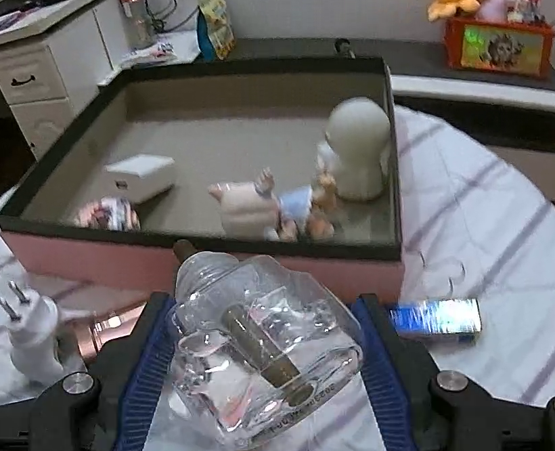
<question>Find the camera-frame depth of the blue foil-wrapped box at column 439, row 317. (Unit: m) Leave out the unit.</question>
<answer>0.220</answer>
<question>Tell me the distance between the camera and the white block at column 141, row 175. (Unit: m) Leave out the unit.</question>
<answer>0.300</answer>
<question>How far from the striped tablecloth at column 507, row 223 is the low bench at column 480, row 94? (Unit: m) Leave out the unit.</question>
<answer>0.868</answer>
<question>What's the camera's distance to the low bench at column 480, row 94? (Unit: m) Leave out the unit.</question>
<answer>0.978</answer>
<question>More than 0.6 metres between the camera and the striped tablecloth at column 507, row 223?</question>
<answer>nope</answer>
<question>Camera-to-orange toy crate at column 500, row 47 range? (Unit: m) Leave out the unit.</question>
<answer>1.001</answer>
